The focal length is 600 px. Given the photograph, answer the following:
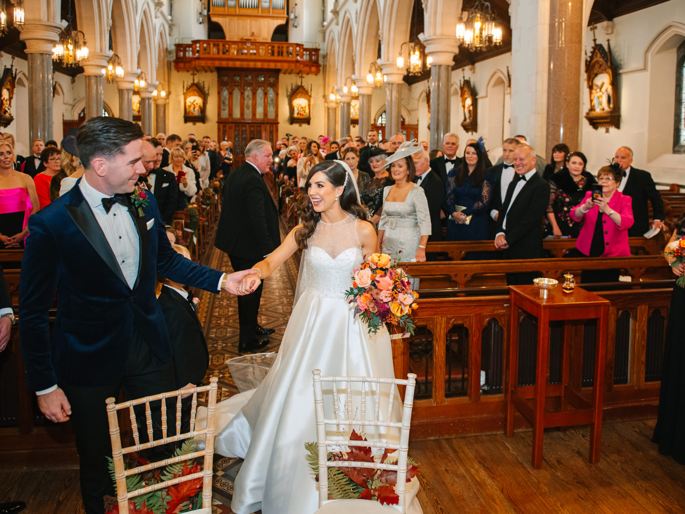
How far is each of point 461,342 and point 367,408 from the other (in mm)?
1808

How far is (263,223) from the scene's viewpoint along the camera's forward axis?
508 cm

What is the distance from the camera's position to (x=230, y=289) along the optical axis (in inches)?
113

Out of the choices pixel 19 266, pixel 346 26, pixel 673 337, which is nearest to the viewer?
pixel 673 337

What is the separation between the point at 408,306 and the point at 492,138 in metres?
15.6

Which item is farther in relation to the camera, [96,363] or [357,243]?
[357,243]

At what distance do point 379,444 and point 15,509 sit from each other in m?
1.95

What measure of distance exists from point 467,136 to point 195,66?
11.1 meters

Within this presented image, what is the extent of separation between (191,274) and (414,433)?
1.84 metres

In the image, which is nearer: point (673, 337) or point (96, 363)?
point (96, 363)

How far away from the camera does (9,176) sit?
5.34 m

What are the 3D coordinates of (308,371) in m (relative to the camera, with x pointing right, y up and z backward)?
(-0.17, -0.57, -3.03)

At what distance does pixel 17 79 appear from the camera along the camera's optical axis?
1688 cm

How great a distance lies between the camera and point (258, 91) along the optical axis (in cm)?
2530

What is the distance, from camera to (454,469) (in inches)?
135

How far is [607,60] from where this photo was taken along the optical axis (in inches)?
468

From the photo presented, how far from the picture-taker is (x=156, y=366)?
251 cm

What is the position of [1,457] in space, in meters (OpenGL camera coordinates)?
(-1.89, -1.11, -3.33)

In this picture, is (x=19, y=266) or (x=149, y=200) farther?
(x=19, y=266)

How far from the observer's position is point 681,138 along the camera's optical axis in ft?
36.1

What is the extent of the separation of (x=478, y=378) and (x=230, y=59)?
21.9m

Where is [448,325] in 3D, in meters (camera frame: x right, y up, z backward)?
(0.67, -0.43, -3.82)

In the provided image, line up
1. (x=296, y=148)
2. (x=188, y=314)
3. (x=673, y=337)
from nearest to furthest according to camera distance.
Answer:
(x=188, y=314)
(x=673, y=337)
(x=296, y=148)
